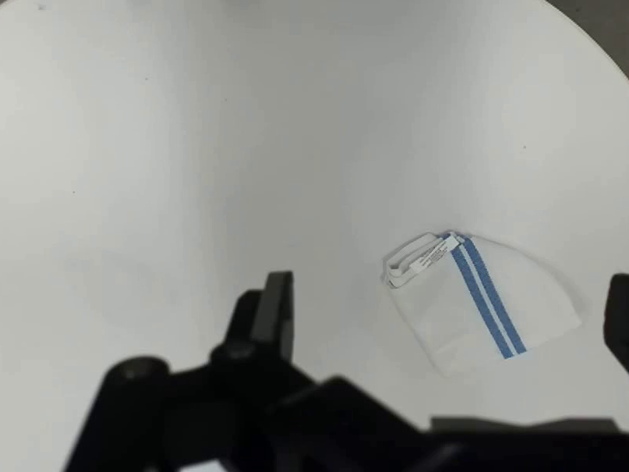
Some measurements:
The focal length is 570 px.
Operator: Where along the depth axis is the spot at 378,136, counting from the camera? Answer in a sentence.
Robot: The spot at 378,136 sits about 53.4 cm away.
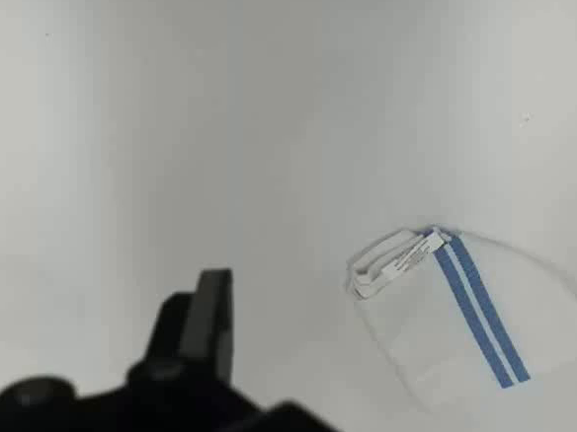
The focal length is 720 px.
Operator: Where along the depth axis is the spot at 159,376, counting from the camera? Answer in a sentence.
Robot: The spot at 159,376 sits about 11.3 cm away.
